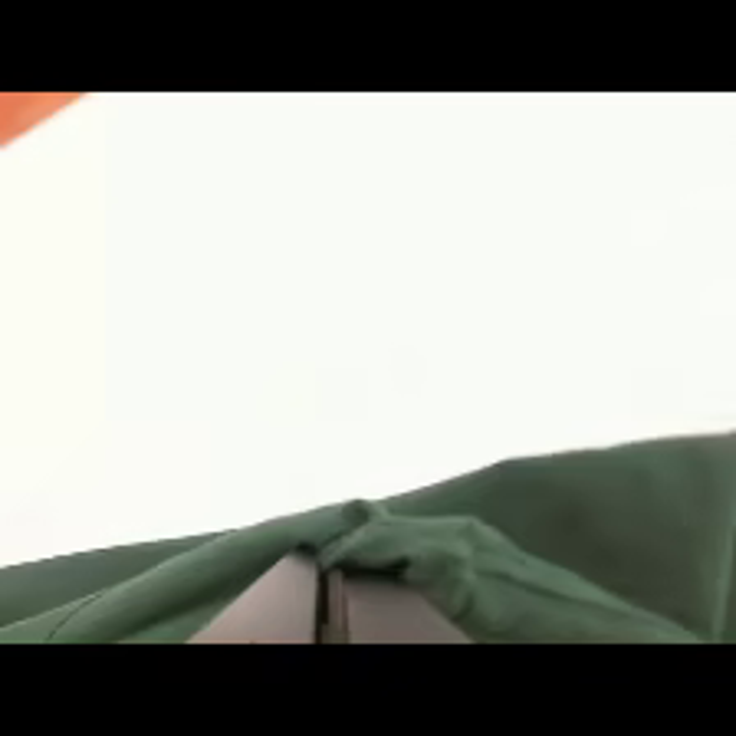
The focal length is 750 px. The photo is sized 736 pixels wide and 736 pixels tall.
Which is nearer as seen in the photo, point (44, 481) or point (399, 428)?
point (399, 428)

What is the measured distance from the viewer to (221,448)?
0.32m

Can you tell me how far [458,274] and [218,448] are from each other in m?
0.12

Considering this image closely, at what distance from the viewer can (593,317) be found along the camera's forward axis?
0.787ft

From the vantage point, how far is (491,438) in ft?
0.82

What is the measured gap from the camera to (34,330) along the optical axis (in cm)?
39.7

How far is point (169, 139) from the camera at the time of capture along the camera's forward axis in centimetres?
35.3

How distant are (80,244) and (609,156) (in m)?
0.26

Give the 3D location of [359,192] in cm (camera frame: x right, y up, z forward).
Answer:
(1.6, 8.4, 29.1)

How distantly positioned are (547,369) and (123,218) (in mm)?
224

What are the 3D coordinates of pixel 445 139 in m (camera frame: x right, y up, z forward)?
(0.046, 0.098, 0.274)

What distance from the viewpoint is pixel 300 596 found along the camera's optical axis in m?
0.15

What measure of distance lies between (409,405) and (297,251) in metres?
0.08

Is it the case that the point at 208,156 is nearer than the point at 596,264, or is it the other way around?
the point at 596,264

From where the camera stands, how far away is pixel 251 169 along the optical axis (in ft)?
1.06

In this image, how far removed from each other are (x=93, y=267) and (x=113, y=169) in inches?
1.96

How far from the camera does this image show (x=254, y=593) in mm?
152

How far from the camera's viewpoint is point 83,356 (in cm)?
37.3

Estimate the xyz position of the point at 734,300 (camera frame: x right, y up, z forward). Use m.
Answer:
(0.118, 0.031, 0.216)

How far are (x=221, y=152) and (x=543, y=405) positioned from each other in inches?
7.33
